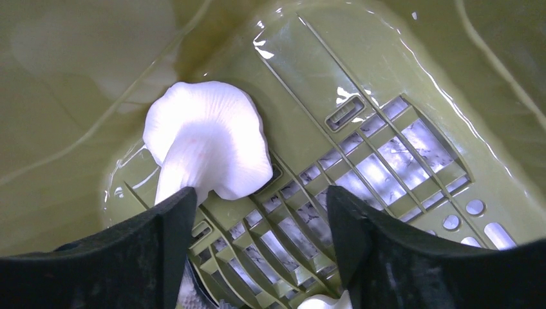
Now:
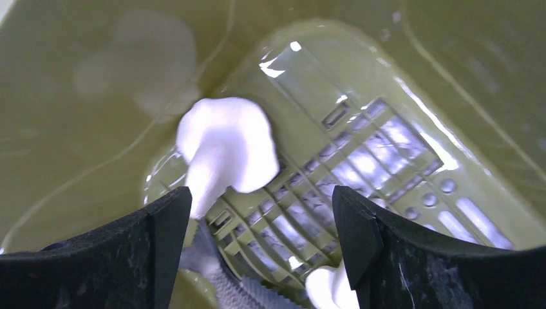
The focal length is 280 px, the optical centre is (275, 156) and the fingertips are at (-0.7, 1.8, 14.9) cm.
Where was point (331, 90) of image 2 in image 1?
[341, 81]
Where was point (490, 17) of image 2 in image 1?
out of view
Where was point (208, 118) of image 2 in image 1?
[184, 106]
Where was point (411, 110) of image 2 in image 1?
[441, 112]
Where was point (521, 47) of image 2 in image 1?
out of view
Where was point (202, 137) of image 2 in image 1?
[178, 129]
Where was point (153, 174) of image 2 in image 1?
[115, 173]
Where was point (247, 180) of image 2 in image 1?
[233, 184]
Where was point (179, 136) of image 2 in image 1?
[147, 127]
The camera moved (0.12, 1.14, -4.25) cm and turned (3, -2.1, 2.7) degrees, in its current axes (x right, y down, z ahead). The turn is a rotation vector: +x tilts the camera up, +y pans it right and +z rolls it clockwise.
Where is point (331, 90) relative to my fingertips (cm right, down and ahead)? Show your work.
In image 1: (341, 81)
Lens distortion: small
With the camera's turn undone = (341, 81) rotated by (-3, 2.1, -2.7) degrees = (348, 93)
Shift in x = 348 - 331 = 17 px
Pixels from centre = 348 - 275 = 73 px
Depth = (focal length * move right - pixels from centre * move ahead) / shift = (280 * 0.12 - 73 * (-4.25)) / 17 = (33.6 - (-310.25)) / 17 = 343.85 / 17 = 20.2 cm
Right of the camera = (x - centre x) * depth / focal length = (331 - 275) * 20.2 / 280 = 4.0 cm
Down from the camera = (y - centre y) * depth / focal length = (90 - 156) * 20.2 / 280 = -4.8 cm
From the fingertips = (right, down, depth) - fingertips = (4.0, -4.8, 20.2) - (-0.7, 1.8, 14.9) = (4.7, -6.6, 5.3) cm
Between the fingers? no
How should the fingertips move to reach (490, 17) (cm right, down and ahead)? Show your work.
In image 1: out of view, so can't triangulate
Depth ~ 13.1 cm
Right of the camera ~ 10.2 cm
Down from the camera ~ -6.6 cm
From the fingertips = (right, down, depth) - fingertips = (10.2, -6.6, 13.1) - (-0.7, 1.8, 14.9) = (10.9, -8.4, -1.8) cm
Between the fingers? no
